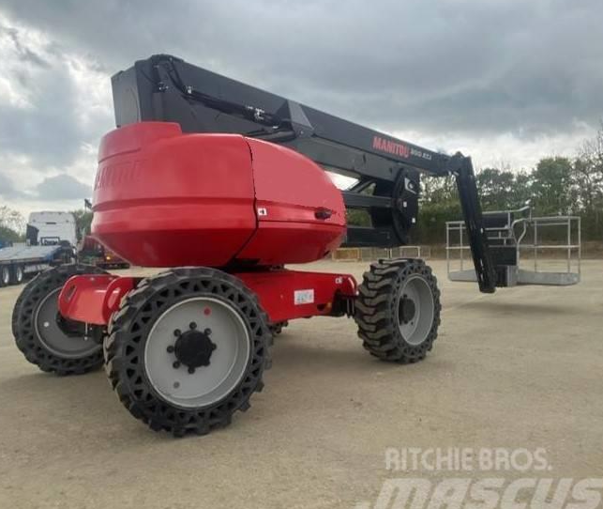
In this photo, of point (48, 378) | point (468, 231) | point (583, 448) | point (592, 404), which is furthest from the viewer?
point (468, 231)

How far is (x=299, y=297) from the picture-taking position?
5447 mm

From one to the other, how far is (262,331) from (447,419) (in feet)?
4.84

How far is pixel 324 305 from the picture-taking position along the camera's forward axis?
5.86m

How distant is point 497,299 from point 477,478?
9369 millimetres

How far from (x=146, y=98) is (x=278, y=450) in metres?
2.99

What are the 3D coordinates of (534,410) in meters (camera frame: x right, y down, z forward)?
(1.74, 1.17, 4.21)

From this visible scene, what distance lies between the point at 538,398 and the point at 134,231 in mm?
3465

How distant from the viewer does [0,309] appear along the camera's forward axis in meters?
13.0

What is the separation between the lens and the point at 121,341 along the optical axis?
3.54 meters

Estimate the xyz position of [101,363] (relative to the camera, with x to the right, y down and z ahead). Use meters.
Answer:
(-2.09, 1.14, 5.89)

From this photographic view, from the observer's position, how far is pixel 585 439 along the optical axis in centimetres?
361

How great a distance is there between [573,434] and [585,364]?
229cm

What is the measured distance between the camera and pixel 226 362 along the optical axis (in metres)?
4.08

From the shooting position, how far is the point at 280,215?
15.4 ft

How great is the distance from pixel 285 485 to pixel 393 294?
2987mm

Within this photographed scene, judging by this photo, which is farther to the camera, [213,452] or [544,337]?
[544,337]

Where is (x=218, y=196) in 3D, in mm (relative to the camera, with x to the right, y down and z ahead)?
(-637, -445, 4336)

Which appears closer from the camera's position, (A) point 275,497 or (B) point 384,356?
(A) point 275,497

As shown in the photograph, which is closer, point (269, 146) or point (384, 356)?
point (269, 146)

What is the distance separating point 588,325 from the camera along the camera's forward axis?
827 cm

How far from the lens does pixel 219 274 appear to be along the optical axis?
13.1ft

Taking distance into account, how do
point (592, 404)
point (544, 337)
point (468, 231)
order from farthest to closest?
point (468, 231)
point (544, 337)
point (592, 404)
